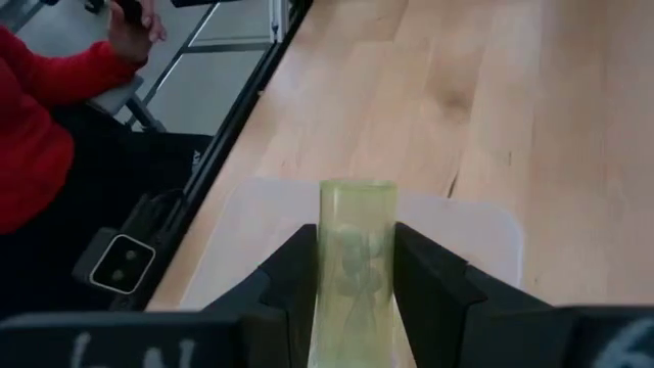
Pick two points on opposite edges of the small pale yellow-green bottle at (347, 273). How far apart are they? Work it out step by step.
Real size ≈ 2.0 cm
Opposite edges: (318, 273), (392, 273)
Apparent size = 392 − 318 = 74 px
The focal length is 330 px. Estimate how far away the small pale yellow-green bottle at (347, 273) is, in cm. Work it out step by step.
Depth = focal length × real size ÷ apparent size = 330 × 2.0 ÷ 74 = 8.9 cm
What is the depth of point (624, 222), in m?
0.21
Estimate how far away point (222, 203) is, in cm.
32.6
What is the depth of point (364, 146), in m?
0.31
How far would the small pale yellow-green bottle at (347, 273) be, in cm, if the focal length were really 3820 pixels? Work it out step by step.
Depth = focal length × real size ÷ apparent size = 3820 × 2.0 ÷ 74 = 103.2 cm
